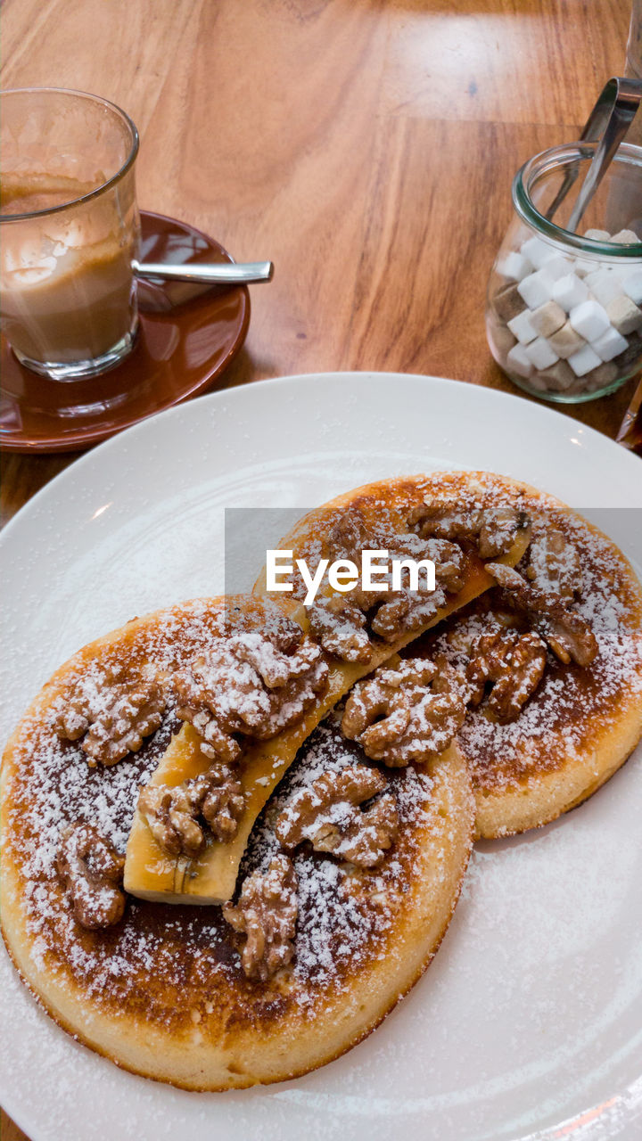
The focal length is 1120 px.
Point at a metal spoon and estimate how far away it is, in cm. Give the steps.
Location: (207, 272)
Edges: (133, 269), (272, 274)
Size in the image = √((272 − 133)² + (274 − 269)²) = 139 px
Actual size ≈ 4.7 cm
Distance from the camera = focal length × actual size ÷ size in the image = 1120 × 4.7 ÷ 139 = 37.9 cm
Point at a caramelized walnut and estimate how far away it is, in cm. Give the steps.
Location: (248, 691)
Edges: (181, 718), (324, 660)
Size in the image = √((324 − 181)² + (718 − 660)²) = 154 px
Actual size ≈ 3.6 cm
Distance from the camera = focal length × actual size ÷ size in the image = 1120 × 3.6 ÷ 154 = 26.2 cm
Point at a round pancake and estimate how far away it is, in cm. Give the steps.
Location: (392, 517)
Edges: (262, 570), (527, 485)
Size in the image = √((527 − 262)² + (570 − 485)²) = 278 px
Actual size ≈ 7.8 cm
Distance from the camera = focal length × actual size ÷ size in the image = 1120 × 7.8 ÷ 278 = 31.4 cm
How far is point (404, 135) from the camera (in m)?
0.459
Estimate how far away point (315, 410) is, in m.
0.349
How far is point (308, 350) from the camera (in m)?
0.385
